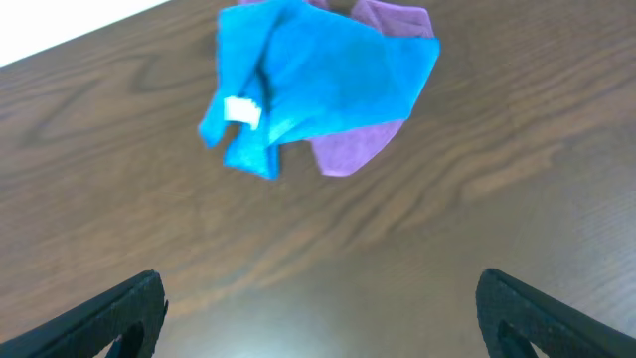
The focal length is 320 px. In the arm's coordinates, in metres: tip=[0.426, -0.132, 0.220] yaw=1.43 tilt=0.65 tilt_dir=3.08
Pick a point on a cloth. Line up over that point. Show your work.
Cloth: at (332, 76)
Where the gripper would land: (330, 263)
Offset right in the picture ≈ 0.005 m
Offset up in the picture ≈ 0.167 m
Picture right, in the arm's axes = (cos(yaw), sin(yaw)) = (cos(1.43), sin(1.43)) = (0.140, 0.990)
Picture up, in the arm's axes = (-sin(yaw), cos(yaw)) = (-0.990, 0.140)
Move = offset right × picture right + offset up × picture up = 0.005 × (0.140, 0.990) + 0.167 × (-0.990, 0.140) = (-0.165, 0.028) m
New position = tip + move = (0.426, -0.132) + (-0.165, 0.028) = (0.261, -0.104) m
Length of the move = √((-0.165)² + 0.028²) = 0.167 m
Already lined up (within 0.02 m)? 0.167 ≥ 0.02, so no
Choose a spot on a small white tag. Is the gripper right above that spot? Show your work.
Small white tag: at (243, 112)
Where the gripper would land: (330, 263)
Offset right in the picture ≈ -0.075 m
Offset up in the picture ≈ 0.133 m
Picture right, in the arm's axes = (cos(yaw), sin(yaw)) = (cos(1.43), sin(1.43)) = (0.140, 0.990)
Picture up, in the arm's axes = (-sin(yaw), cos(yaw)) = (-0.990, 0.140)
Move = offset right × picture right + offset up × picture up = -0.075 × (0.140, 0.990) + 0.133 × (-0.990, 0.140) = (-0.142, -0.056) m
New position = tip + move = (0.426, -0.132) + (-0.142, -0.056) = (0.284, -0.188) m
Length of the move = √((-0.142)² + (-0.056)²) = 0.153 m
Lined up (within 0.02 m)? 0.153 ≥ 0.02, so no
